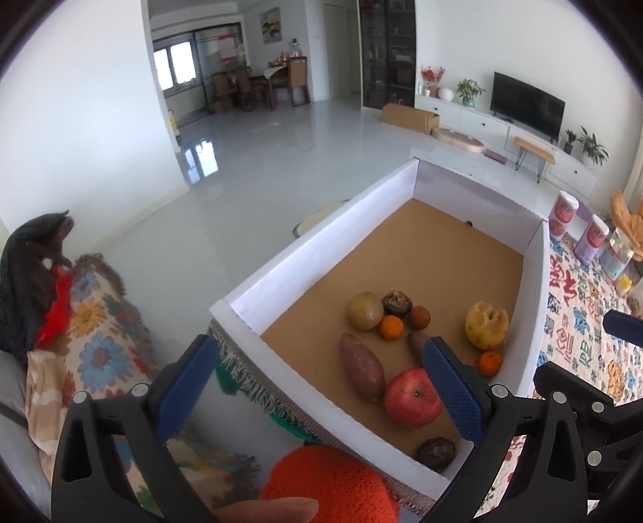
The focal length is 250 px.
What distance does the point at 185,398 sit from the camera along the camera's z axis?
0.069 meters

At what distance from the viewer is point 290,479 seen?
0.628 feet

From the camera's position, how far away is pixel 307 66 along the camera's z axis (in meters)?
3.043

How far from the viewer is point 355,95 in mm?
3785

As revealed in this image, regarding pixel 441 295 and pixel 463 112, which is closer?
pixel 441 295

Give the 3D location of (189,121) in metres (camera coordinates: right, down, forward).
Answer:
(-2.481, -2.782, 3.708)

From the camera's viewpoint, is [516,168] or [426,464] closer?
[426,464]

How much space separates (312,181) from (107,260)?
1585 millimetres

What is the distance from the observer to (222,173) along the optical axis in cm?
188.2

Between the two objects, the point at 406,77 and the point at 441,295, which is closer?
the point at 441,295

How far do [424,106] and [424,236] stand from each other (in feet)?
9.246

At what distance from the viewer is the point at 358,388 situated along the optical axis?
245 mm

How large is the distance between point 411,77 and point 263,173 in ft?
7.212

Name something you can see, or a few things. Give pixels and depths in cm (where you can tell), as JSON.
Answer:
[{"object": "cushion", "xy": [101, 314]}, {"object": "orange knitted sleeve", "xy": [334, 483]}, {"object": "yellow pear", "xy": [486, 325], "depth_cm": 25.2}, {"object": "white cardboard box", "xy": [322, 237], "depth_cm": 31.6}, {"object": "red apple", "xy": [413, 396], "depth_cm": 20.6}]

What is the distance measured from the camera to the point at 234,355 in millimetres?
277

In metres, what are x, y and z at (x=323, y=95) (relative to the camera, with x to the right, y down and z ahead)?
(0.095, -2.961, 3.582)

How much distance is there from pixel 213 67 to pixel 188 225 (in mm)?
4504

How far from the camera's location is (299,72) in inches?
119.74
